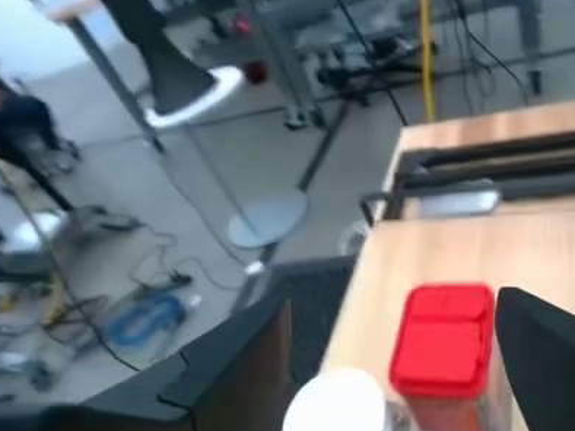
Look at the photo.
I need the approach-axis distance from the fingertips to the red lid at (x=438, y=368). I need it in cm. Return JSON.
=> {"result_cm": 9.1}
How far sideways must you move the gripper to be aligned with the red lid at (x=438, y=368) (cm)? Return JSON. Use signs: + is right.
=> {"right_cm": 2.8}
